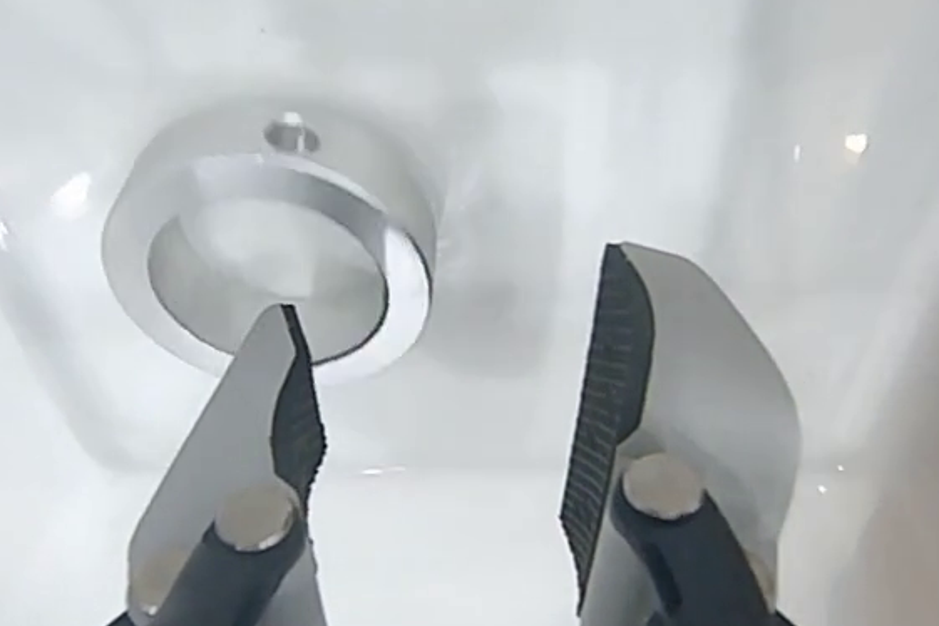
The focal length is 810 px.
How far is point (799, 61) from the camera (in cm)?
11.7
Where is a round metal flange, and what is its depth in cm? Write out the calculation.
Position in the image: (251, 205)
Opposite edges: (106, 224), (434, 249)
Apparent size = sqrt((434 - 106)^2 + (249 - 224)^2) = 329 px
Physical size ≈ 5.4 cm
Distance from the camera = focal length * physical size / apparent size = 810 * 5.4 / 329 = 13.3 cm
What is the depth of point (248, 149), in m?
0.123
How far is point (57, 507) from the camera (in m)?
0.192
